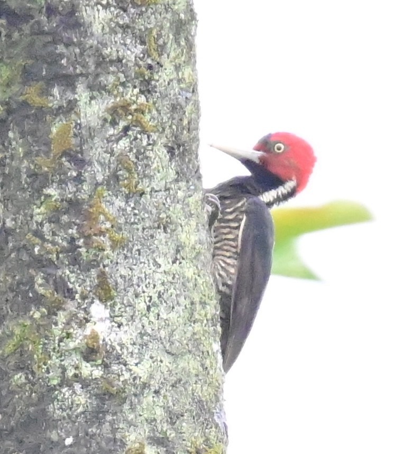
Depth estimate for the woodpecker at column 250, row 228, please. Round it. about 1.17 m
